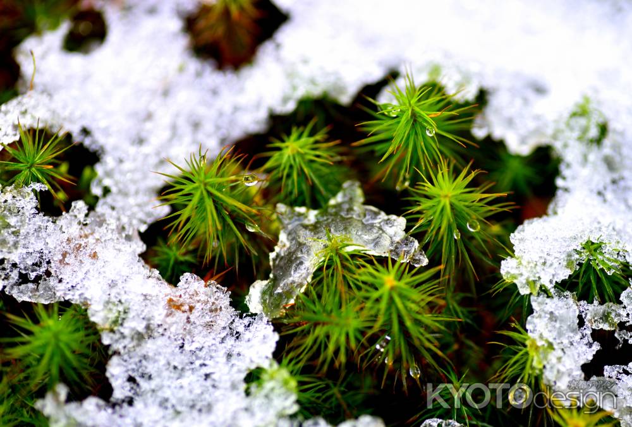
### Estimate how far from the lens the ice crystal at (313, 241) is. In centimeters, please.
9.6 centimeters

